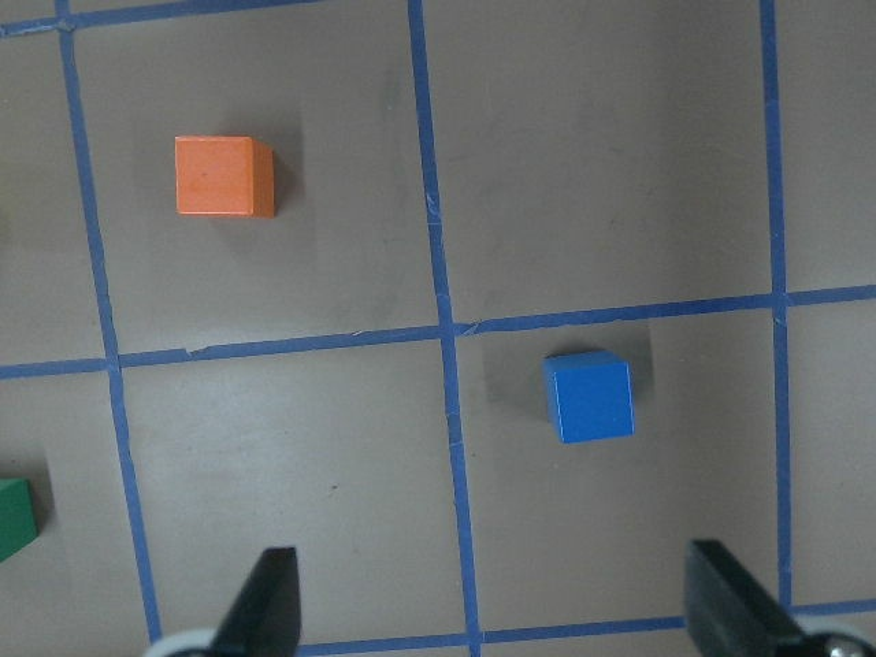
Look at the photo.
Please find the distance between the blue block and the gripper's fingertips. (Unit: m) No need to be exact. Tell me briefly.
Right now, the blue block is 0.27 m from the gripper tips.
